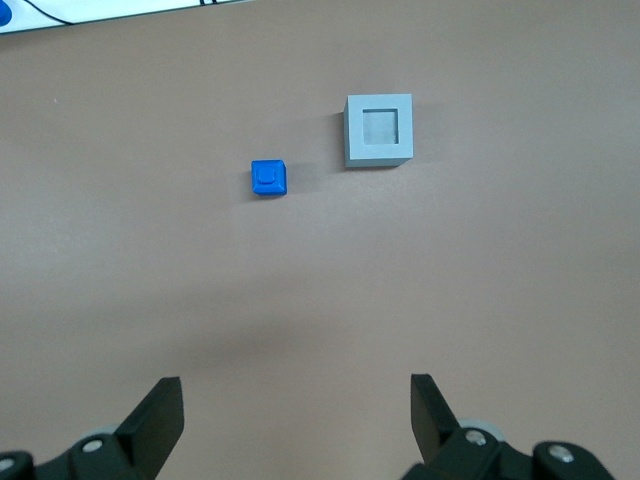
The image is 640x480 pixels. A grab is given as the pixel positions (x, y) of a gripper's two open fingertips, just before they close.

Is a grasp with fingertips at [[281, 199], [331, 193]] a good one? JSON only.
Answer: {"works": false, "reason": "finger_hits_object"}

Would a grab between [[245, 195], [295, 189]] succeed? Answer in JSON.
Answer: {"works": true}

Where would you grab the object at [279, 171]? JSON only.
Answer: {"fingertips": [[246, 179], [291, 178]]}

